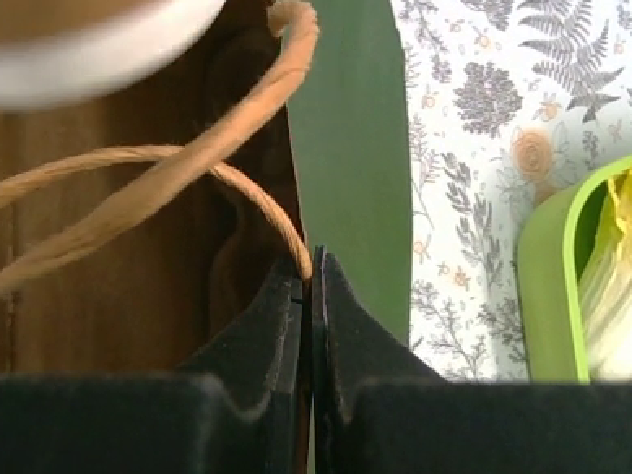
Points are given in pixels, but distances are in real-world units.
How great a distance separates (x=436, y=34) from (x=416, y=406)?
1.544 feet

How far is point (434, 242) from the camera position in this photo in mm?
465

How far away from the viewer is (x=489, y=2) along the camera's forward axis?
48.7 cm

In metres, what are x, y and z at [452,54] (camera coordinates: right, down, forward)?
(0.103, -0.138, 0.473)

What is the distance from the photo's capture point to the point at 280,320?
10.2cm

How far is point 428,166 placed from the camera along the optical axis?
46.3 centimetres

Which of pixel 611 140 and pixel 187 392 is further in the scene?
pixel 611 140

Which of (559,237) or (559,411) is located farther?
(559,237)

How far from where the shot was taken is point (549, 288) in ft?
1.424

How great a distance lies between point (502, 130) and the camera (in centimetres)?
48.9

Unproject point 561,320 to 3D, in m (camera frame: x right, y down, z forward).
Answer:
(0.161, 0.054, 0.422)

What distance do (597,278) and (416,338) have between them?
13.5 centimetres

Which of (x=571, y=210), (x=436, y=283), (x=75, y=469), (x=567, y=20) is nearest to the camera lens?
(x=75, y=469)

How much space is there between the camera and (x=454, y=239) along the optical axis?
0.471 meters

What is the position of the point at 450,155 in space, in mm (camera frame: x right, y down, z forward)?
(100, -61, 471)

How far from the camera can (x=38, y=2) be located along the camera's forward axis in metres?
0.085

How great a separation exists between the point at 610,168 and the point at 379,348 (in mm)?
389

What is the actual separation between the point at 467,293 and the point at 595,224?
0.389 feet

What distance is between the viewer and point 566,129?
0.513 metres

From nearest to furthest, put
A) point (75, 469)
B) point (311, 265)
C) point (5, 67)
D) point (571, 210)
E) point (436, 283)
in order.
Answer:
1. point (75, 469)
2. point (5, 67)
3. point (311, 265)
4. point (571, 210)
5. point (436, 283)

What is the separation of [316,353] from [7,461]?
0.062m

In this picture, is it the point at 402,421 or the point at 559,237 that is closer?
the point at 402,421
